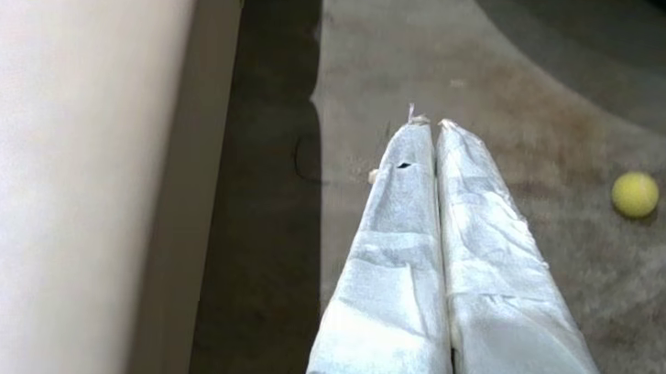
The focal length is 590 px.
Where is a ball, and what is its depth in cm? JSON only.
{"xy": [635, 194], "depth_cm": 86.8}
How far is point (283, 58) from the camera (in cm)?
102.7
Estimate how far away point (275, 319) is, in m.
0.764
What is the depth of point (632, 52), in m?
1.124
